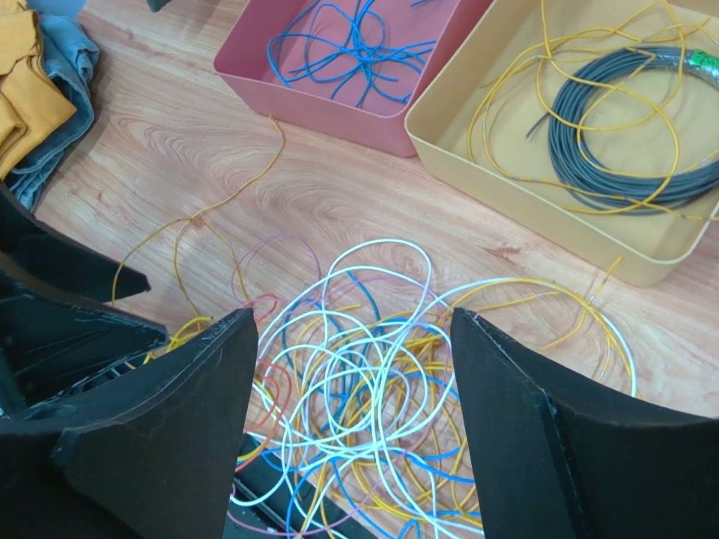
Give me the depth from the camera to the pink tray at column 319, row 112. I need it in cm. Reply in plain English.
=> The z-distance from the camera to the pink tray at column 319, row 112 is 37.0 cm.
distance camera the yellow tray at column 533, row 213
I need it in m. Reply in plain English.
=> Looking through the camera, the yellow tray at column 533, row 213 is about 0.297 m away.
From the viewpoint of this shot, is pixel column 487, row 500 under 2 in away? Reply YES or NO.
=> NO
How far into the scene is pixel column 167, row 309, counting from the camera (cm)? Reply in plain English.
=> From the viewpoint of this photo, pixel column 167, row 309 is 41.1 cm away.
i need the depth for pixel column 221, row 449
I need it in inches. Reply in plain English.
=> The depth of pixel column 221, row 449 is 4.4 in.
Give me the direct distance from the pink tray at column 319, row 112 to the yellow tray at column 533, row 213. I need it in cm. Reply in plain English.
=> The pink tray at column 319, row 112 and the yellow tray at column 533, row 213 are 17.8 cm apart.
